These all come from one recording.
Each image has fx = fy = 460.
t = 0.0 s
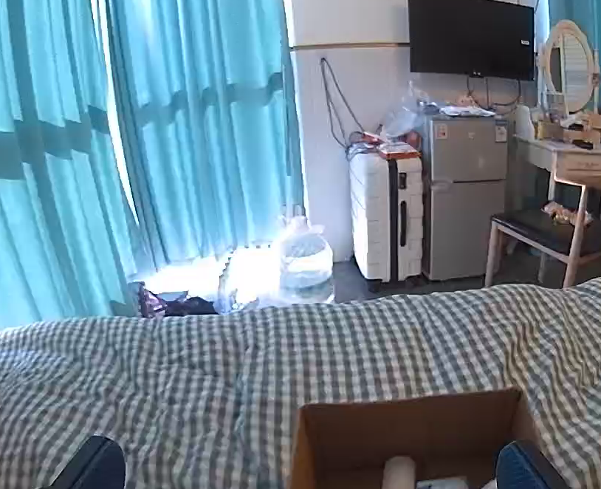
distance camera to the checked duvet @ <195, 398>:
57.0 centimetres
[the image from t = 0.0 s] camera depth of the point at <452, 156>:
196.5 centimetres
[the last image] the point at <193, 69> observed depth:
218.3 centimetres
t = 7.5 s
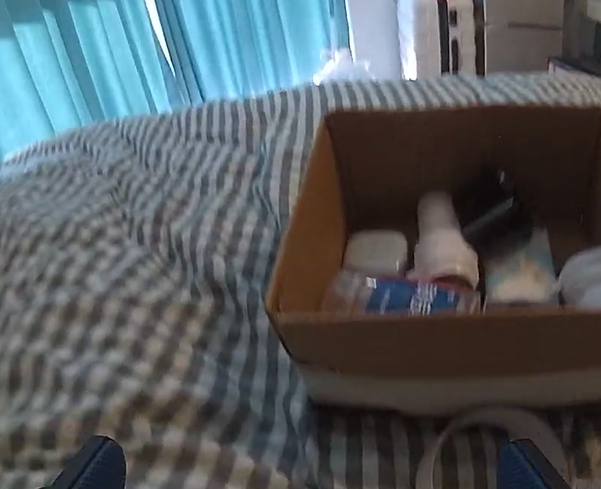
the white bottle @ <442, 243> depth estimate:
29.3 centimetres
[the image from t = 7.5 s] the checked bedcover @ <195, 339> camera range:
29.3 centimetres
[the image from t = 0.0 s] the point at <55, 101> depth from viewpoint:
145.2 centimetres
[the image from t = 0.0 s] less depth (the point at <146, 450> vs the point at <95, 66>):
The point at <146, 450>
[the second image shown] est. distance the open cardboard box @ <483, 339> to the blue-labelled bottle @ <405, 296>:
6.9 centimetres
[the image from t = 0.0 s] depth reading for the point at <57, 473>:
38.3 centimetres
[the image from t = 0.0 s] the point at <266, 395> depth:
54.5 centimetres
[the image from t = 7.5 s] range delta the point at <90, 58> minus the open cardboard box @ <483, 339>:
119.4 centimetres
